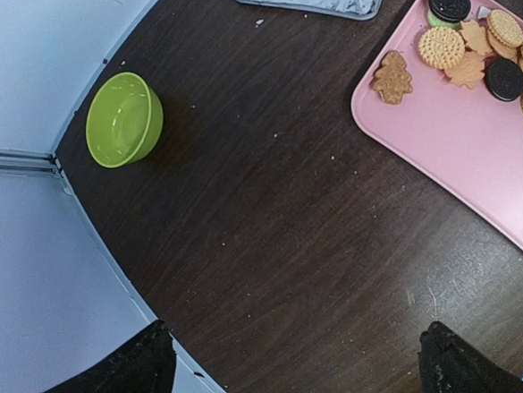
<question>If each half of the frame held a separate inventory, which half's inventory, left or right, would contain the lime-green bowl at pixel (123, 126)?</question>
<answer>Left.</answer>
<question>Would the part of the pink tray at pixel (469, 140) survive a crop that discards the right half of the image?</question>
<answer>No.</answer>
